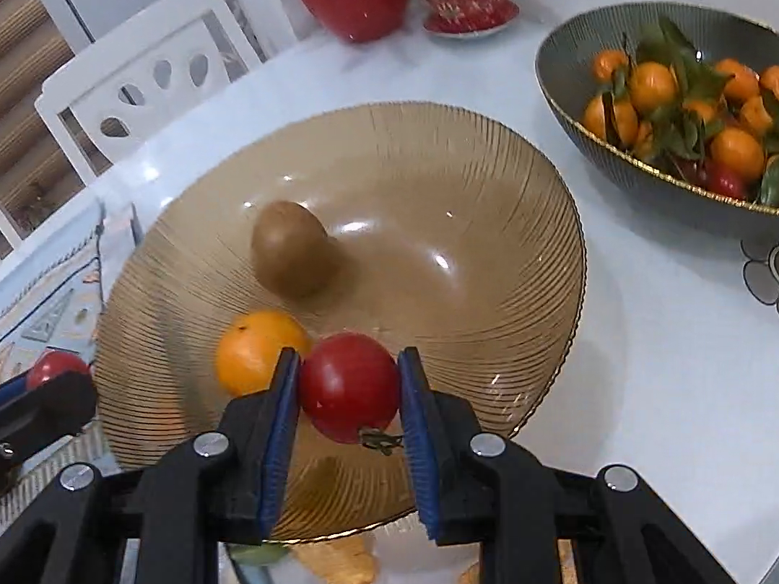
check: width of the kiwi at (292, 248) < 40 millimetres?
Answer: No.
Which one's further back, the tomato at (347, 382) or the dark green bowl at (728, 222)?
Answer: The dark green bowl, I'd say.
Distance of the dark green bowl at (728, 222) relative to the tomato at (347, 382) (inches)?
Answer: Approximately 8.0 inches.
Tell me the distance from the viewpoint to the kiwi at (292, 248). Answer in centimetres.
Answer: About 26.7 centimetres from the camera.
